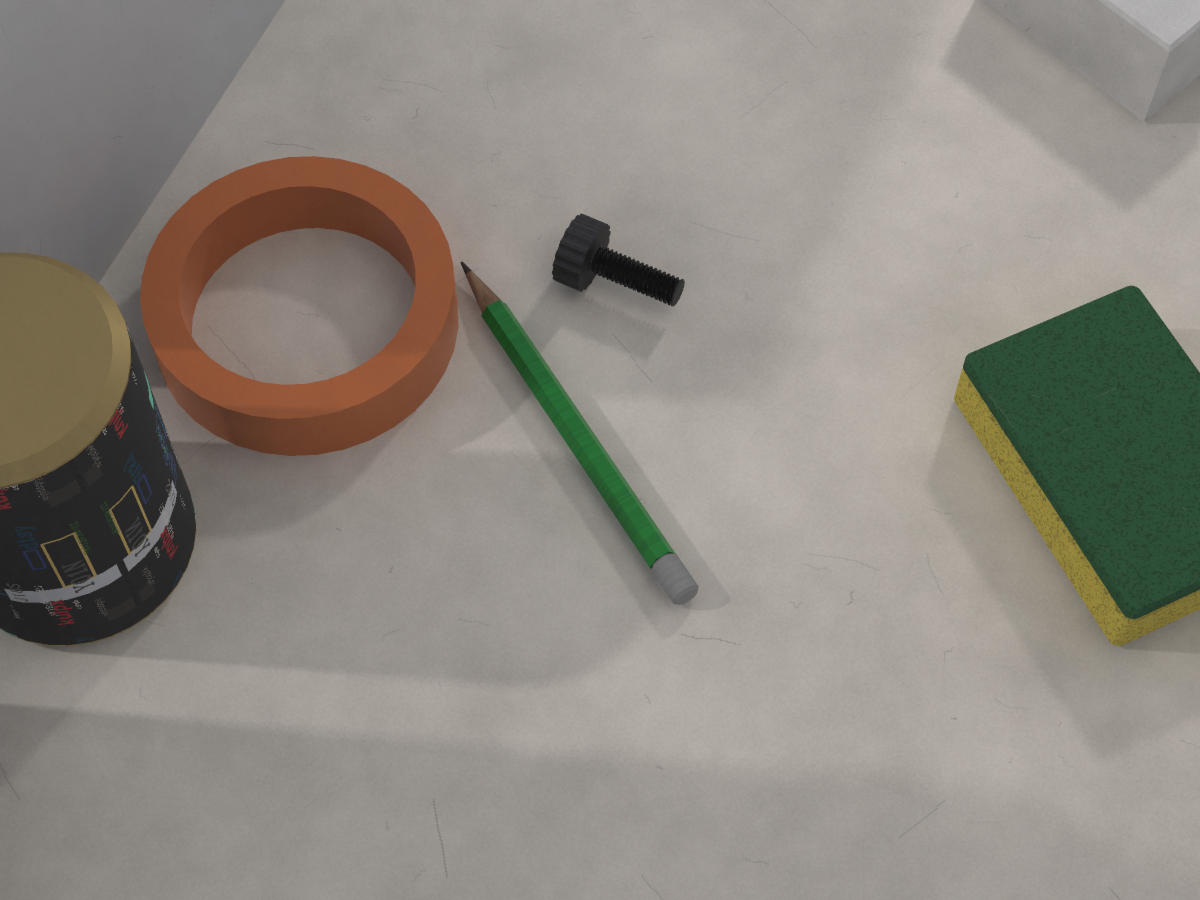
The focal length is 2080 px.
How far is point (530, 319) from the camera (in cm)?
69.0
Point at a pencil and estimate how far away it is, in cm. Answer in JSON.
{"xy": [584, 444], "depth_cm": 65.7}
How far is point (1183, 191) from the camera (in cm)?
71.4
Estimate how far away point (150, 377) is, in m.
0.680
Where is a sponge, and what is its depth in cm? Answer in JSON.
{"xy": [1100, 453], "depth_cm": 63.5}
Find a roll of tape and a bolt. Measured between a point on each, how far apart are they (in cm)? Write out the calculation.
Roll of tape: pixel (269, 212), depth ≈ 69.5 cm
Bolt: pixel (595, 258), depth ≈ 68.3 cm
Difference across the image ≈ 11.0 cm
Depth difference = 69.5 − 68.3 = 1.2 cm
Total distance = √(difference across the image² + depth difference²) = √(11.0² + 1.2²) = 11.1 cm
